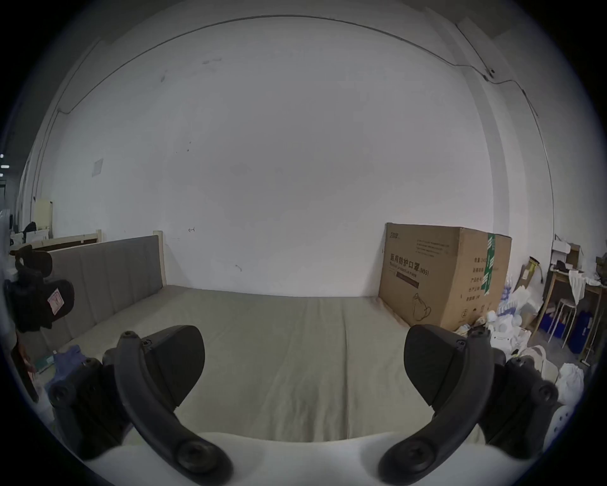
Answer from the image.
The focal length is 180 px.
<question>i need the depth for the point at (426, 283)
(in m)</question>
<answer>0.660 meters</answer>
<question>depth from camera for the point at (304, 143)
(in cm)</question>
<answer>97.7 centimeters</answer>
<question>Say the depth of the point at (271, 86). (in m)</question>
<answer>0.909 meters</answer>
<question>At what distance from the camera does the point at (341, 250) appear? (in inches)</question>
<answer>42.3 inches</answer>
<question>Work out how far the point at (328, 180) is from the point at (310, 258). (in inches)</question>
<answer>18.9 inches</answer>
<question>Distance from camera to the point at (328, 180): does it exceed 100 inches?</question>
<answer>no</answer>
